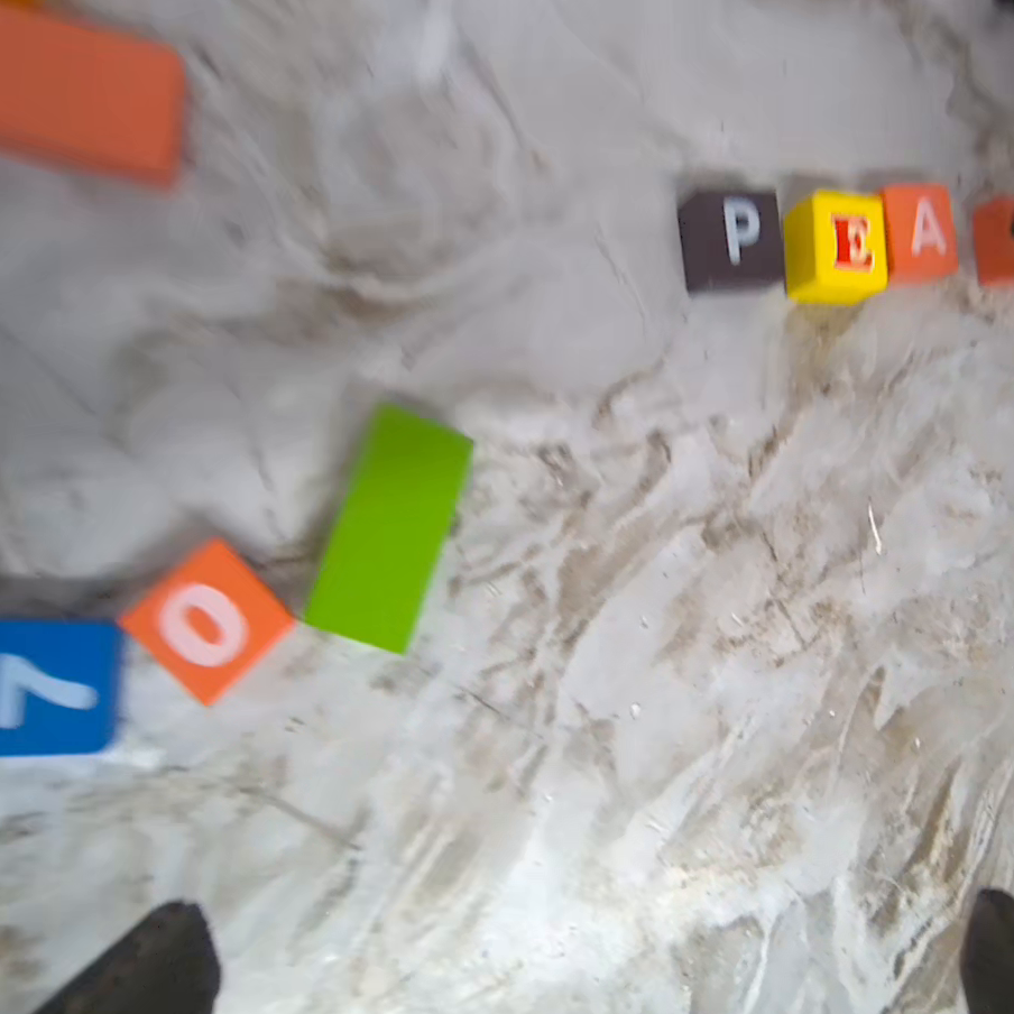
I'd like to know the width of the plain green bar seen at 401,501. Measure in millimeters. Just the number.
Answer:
28
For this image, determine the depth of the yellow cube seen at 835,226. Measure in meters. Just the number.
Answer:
0.249
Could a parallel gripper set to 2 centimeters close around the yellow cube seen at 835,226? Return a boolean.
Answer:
False
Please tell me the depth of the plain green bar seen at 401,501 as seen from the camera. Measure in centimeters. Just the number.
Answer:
20.6
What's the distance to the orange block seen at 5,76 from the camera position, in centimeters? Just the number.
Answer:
17.8
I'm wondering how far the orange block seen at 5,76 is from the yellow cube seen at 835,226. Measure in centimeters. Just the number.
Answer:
23.1
